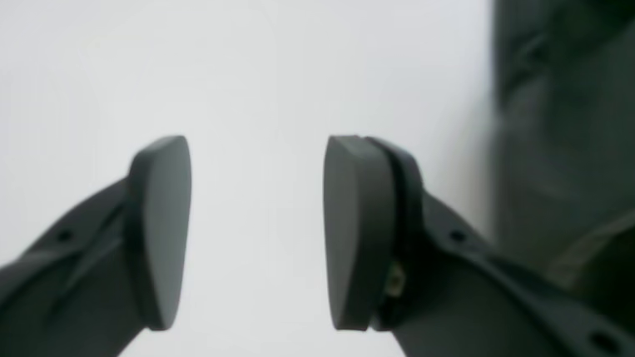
Q: Determine whether point <530, 345> or point <111, 58> is closer to the camera.
A: point <530, 345>
Q: Of point <116, 92> and point <417, 71>, which lies nearer to the camera?
A: point <116, 92>
Q: Tell me how far into the scene point <8, 336> sits, measured from the camera. Measure in inches. Number only.
A: 2.3
Q: From the camera's viewpoint, is point <479, 60> closer in than point <95, 50>? Answer yes or no.
A: no
Q: what is distance between point <116, 92> and point <111, 58>
Measure in inches. Number only.
A: 0.6
Q: dist point <417, 71> to point <530, 345> in inches? Number only.
A: 7.4
